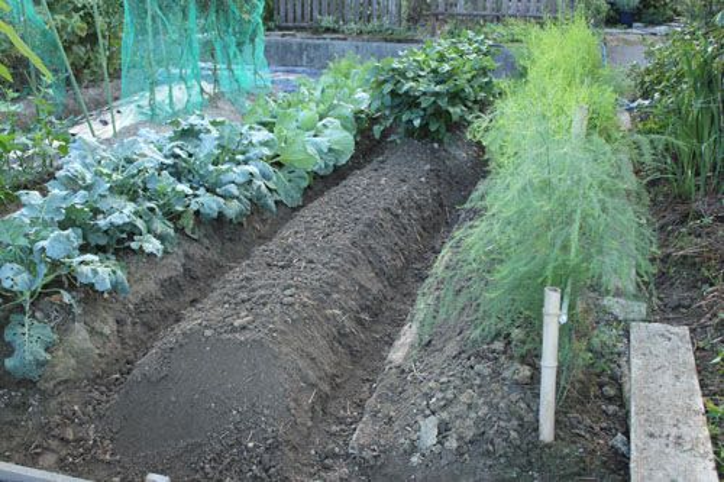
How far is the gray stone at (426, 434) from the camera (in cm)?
332.1
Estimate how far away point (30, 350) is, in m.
3.81
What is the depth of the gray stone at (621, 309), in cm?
407.8
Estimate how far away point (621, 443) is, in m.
3.12
